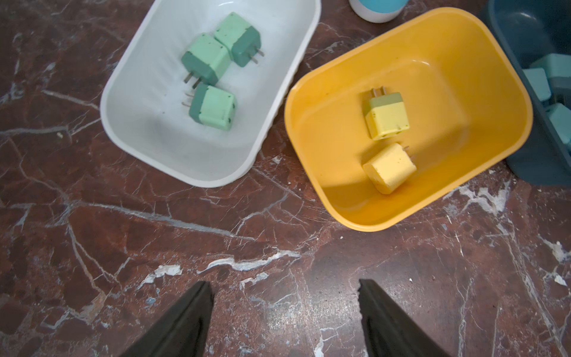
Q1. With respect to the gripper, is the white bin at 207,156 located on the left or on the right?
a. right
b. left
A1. b

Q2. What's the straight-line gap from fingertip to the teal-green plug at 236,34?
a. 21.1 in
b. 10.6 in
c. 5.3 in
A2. b

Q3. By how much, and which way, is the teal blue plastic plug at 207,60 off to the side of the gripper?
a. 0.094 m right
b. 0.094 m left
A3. b

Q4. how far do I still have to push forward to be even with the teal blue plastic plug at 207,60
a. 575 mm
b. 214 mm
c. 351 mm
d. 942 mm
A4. b

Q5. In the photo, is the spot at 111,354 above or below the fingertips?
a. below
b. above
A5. a

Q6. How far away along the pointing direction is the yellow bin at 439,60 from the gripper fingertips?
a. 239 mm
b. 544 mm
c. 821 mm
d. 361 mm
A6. a

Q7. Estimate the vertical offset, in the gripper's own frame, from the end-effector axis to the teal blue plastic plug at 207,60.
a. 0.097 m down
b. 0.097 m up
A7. b

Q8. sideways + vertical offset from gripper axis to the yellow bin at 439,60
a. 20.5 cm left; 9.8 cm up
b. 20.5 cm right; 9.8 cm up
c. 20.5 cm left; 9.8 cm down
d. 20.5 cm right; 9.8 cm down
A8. b

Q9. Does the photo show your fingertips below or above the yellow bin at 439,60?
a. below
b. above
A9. a

